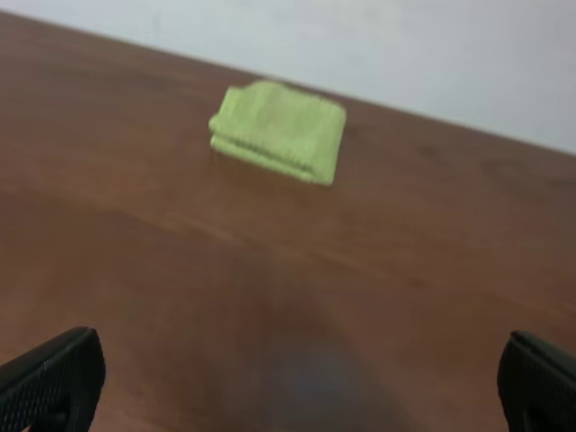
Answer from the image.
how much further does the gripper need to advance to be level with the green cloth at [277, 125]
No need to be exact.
0.44 m
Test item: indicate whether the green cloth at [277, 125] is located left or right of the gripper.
left
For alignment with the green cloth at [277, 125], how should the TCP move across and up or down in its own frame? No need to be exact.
0.02 m to the left and 0.08 m down
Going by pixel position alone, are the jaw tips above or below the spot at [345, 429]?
above
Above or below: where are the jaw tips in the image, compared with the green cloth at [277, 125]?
below
